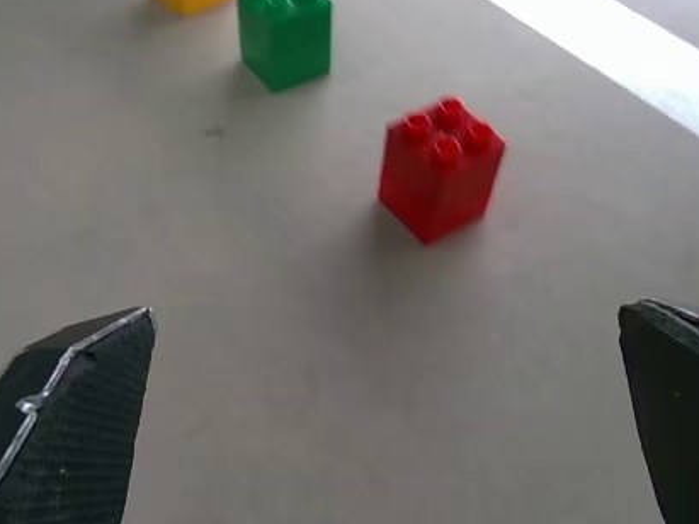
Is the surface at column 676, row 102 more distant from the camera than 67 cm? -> nope
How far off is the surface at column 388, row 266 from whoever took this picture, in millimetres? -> 237 mm
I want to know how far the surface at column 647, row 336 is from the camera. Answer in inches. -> 3.6 in
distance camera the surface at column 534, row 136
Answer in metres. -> 0.280 m
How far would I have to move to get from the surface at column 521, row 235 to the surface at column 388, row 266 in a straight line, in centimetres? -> 5.2 cm
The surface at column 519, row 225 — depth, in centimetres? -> 25.1 cm
